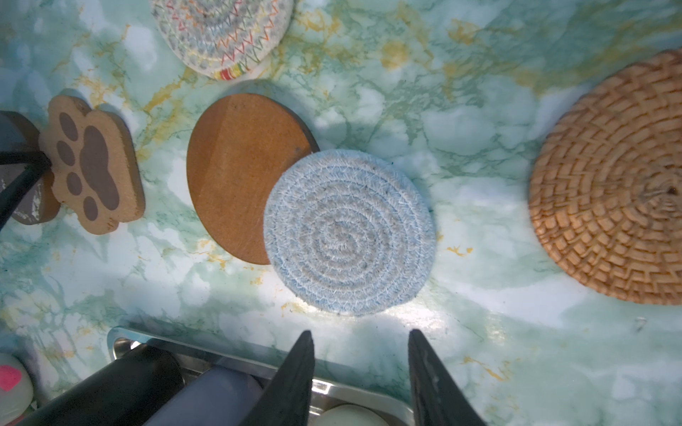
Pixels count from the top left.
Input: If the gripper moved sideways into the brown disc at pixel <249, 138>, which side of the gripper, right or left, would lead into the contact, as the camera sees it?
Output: left
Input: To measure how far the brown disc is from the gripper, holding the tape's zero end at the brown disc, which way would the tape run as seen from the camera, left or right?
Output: right
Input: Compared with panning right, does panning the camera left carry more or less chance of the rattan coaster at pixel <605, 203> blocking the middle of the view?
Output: less
